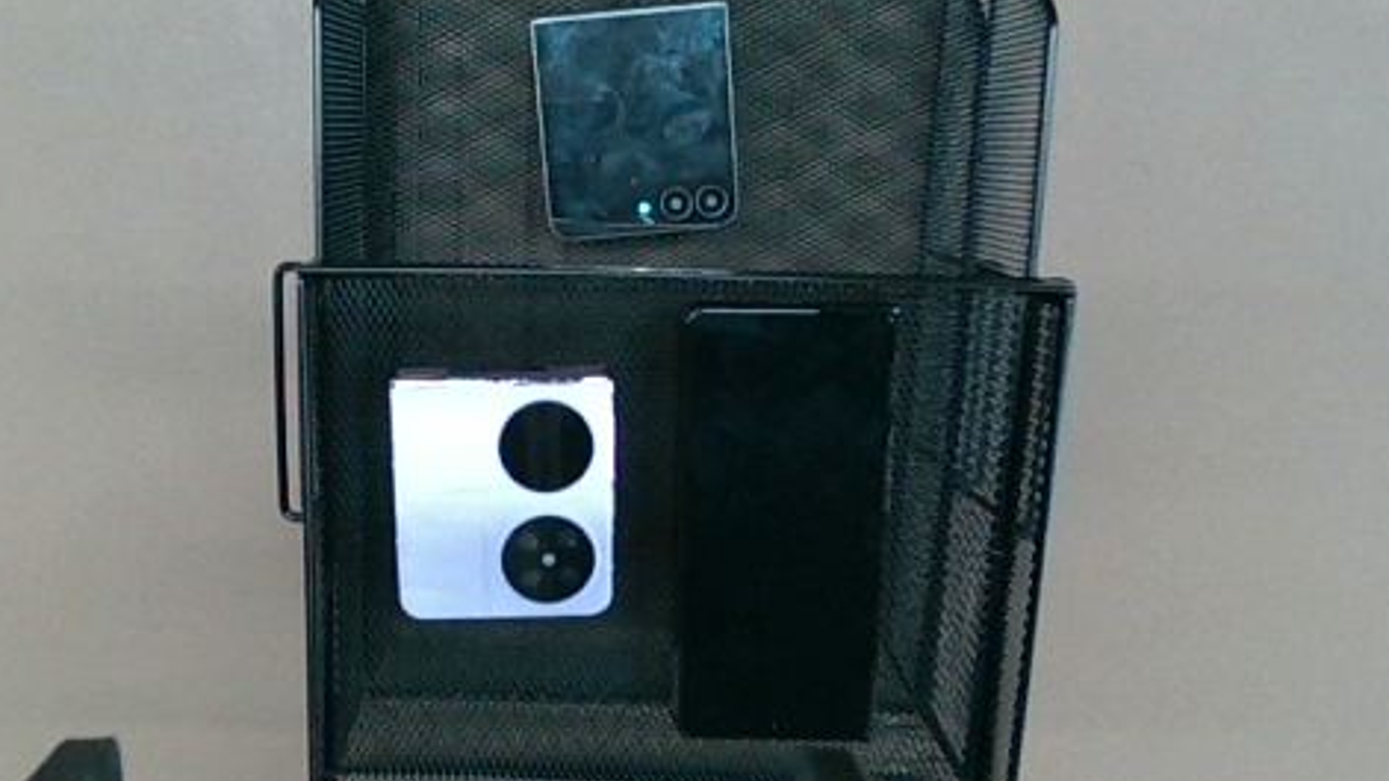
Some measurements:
Question: The slab length in cm? Reply in plain English.
Answer: My estimate is 15.7 cm.

Question: So how far away from us is the lilac phone at column 505, row 496 in this picture in cm? Reply in plain English.
Answer: That's 38.5 cm.

Question: Compared to 4.4 cm, is the small phone at column 632, row 122 wider? True or false?
Answer: True.

Question: What gripper opening do I need for the slab in cm? Reply in plain English.
Answer: My estimate is 7.3 cm.

Question: Tell me the distance between the camera and the slab. Report lengths in cm. Reply in plain English.
Answer: Approximately 40.0 cm.

